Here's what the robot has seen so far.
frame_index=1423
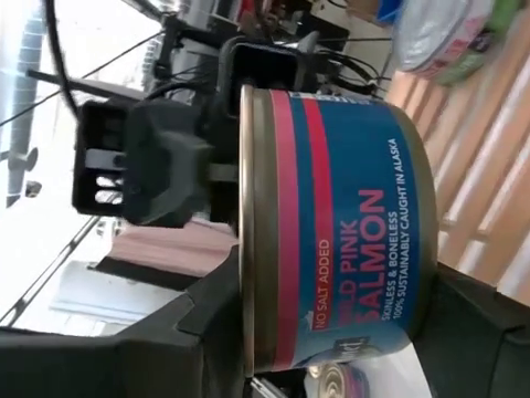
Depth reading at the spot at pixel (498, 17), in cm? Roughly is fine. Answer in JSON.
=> {"result_cm": 18}
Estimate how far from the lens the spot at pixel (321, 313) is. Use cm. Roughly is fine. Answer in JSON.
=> {"result_cm": 8}
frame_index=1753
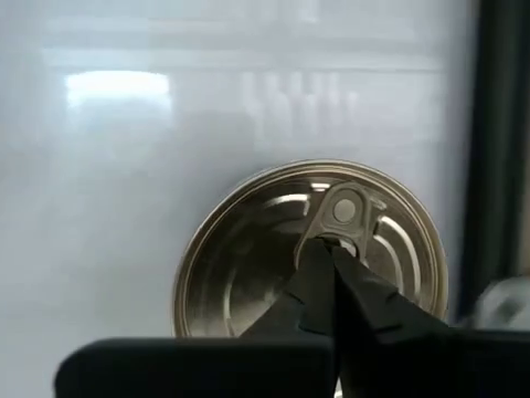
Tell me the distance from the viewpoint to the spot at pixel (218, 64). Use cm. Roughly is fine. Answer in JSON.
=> {"result_cm": 13}
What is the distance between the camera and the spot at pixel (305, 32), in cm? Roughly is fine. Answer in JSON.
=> {"result_cm": 13}
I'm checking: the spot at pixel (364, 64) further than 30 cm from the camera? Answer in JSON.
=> {"result": false}
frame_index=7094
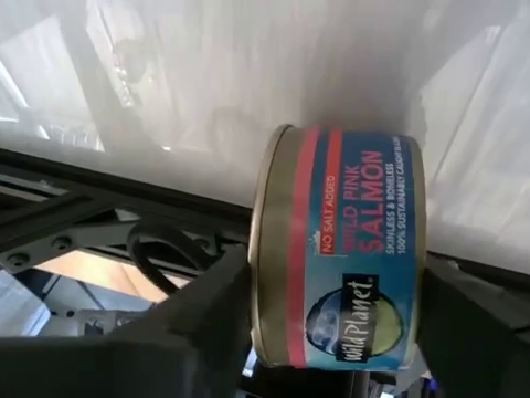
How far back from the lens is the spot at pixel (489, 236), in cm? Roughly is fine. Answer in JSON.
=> {"result_cm": 16}
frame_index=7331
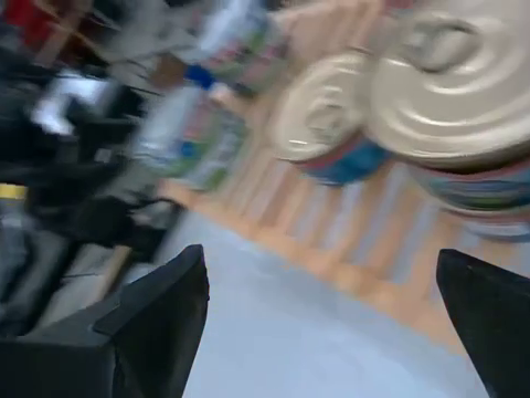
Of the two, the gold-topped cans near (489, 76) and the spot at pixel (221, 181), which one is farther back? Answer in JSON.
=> {"result": "spot at pixel (221, 181)"}
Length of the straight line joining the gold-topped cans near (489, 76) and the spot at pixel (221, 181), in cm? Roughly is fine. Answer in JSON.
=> {"result_cm": 26}
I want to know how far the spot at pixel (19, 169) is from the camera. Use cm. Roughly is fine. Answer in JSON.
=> {"result_cm": 42}
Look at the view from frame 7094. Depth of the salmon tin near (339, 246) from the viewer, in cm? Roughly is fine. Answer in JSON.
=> {"result_cm": 9}
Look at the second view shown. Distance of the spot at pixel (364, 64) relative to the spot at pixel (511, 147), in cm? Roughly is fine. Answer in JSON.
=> {"result_cm": 7}
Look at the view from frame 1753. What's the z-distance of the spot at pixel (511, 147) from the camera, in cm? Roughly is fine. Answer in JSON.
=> {"result_cm": 14}
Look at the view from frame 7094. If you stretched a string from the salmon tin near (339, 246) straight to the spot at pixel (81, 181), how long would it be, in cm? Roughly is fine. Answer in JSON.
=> {"result_cm": 19}
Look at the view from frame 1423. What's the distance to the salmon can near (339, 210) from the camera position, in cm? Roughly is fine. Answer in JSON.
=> {"result_cm": 8}
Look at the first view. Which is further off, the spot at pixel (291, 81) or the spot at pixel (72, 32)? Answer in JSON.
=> {"result": "spot at pixel (72, 32)"}
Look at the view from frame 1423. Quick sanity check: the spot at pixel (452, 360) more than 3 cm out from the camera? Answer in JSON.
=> {"result": true}
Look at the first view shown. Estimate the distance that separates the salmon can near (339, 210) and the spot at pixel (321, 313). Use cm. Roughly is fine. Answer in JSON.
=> {"result_cm": 2}
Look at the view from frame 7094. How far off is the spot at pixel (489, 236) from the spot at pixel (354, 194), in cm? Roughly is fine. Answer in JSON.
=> {"result_cm": 11}
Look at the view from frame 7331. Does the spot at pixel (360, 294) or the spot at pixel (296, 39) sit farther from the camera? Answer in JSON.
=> {"result": "spot at pixel (296, 39)"}
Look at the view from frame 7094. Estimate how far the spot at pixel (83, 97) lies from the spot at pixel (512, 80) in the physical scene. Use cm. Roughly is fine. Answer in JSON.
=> {"result_cm": 18}
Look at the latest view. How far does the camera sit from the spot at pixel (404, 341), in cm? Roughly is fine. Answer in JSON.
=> {"result_cm": 32}
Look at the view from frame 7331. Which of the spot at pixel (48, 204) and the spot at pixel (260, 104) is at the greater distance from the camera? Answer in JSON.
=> {"result": "spot at pixel (48, 204)"}
